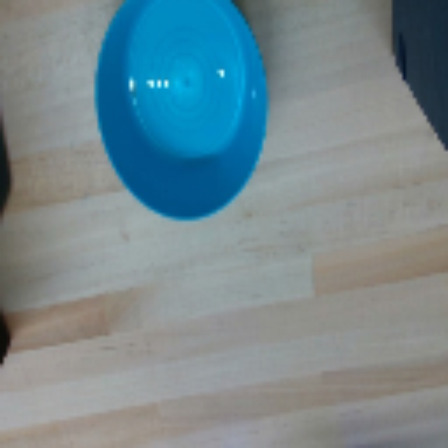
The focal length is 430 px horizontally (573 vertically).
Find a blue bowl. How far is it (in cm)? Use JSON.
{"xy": [183, 92], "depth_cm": 34.9}
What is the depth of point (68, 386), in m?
0.45
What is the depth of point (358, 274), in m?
0.40
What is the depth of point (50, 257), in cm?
39.8
